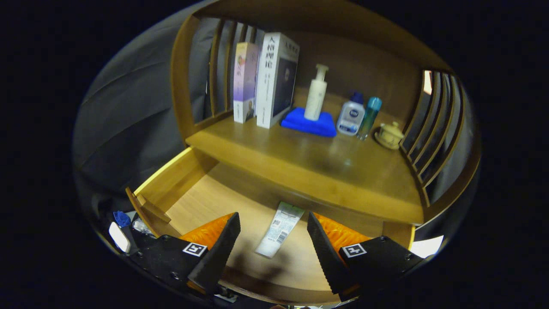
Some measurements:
**I want to know how far pixel (x=254, y=206) is from the camera.**
Approx. 279 mm.

**What's the range from the camera to the flat white tube at (x=279, y=229)?**
Approx. 222 mm.

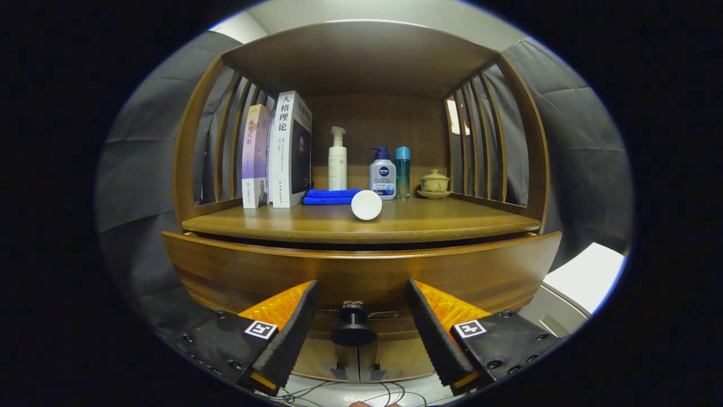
**I want to know how far the drawer at (x=362, y=271) is from the camera.**
Approx. 141 mm.

**What's the range from the camera to the worktop at (x=362, y=223)?**
Approx. 197 mm.

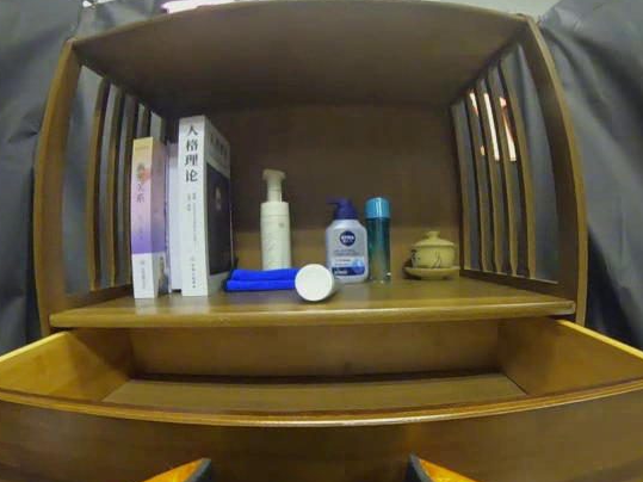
**I want to know how far the blue-capped bottle at (x=347, y=245) is from the camera.**
Approx. 552 mm.

**What's the range from the camera to the countertop at (x=378, y=304)?**
Approx. 343 mm.

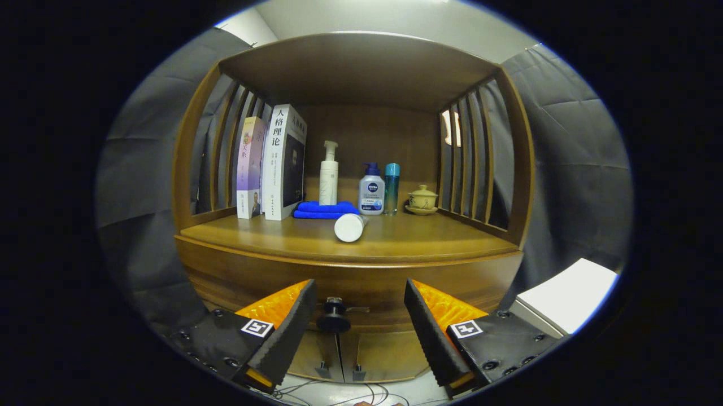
**I want to know how far the bench at (x=440, y=239) is from the camera.**
Approx. 255 mm.

**What's the range from the camera to pixel (x=217, y=230)?**
Approx. 221 mm.

